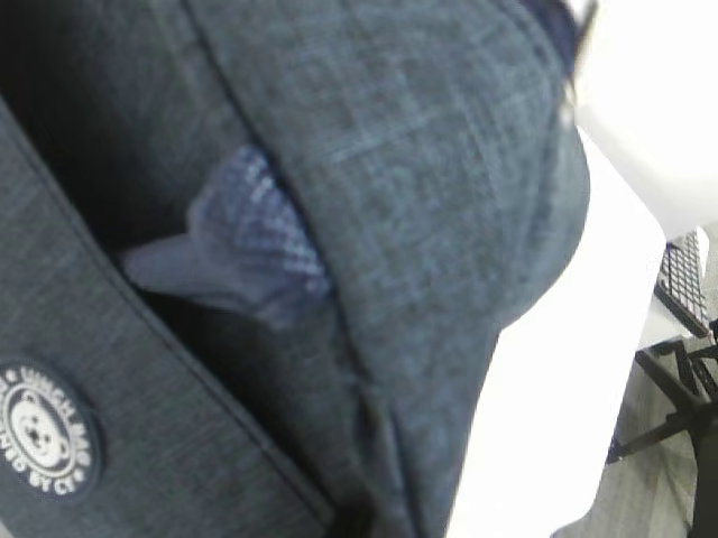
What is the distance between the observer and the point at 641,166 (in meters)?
0.63

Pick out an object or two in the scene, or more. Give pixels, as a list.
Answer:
- white round logo (44, 430)

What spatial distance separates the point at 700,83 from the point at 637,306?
0.24 metres

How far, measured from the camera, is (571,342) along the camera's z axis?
42.5cm

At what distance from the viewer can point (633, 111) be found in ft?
1.95

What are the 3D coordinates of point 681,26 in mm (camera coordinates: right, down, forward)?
(310, -216, 535)

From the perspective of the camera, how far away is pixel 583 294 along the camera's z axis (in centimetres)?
46.1

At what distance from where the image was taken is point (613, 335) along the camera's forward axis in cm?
46.0

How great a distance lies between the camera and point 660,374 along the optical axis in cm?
155.0

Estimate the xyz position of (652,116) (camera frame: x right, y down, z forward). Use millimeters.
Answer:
(311, -143, 590)

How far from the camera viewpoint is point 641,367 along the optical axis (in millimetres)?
1597

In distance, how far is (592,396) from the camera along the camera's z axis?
413 mm

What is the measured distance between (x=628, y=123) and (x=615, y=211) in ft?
0.38

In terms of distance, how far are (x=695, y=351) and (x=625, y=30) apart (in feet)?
4.04

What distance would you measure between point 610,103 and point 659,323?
428 millimetres
